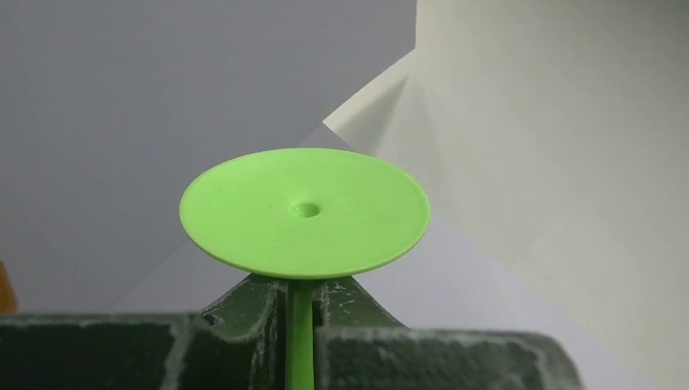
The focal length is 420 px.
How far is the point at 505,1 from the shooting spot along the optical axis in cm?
136.7

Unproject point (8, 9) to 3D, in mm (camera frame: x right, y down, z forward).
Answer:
(-385, -213, 456)

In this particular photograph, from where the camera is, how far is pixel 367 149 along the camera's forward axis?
111.5 centimetres

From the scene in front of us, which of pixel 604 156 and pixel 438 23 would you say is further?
pixel 438 23

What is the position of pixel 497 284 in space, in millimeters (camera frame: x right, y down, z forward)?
(303, 177, 831)

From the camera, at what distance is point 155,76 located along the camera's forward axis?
25.07 inches

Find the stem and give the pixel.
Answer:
(300, 351)

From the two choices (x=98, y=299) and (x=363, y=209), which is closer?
(x=363, y=209)

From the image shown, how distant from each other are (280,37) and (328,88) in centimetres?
21.8

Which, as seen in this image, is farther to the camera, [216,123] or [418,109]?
[418,109]

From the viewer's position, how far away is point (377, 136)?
1.136m

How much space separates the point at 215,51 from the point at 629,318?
960 mm

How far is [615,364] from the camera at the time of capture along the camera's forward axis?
75.9 centimetres

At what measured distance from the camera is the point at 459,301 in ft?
2.664

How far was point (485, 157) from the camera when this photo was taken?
42.59 inches

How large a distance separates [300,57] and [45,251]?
0.584m

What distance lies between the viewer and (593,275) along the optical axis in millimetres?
915

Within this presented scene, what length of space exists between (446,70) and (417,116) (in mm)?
193
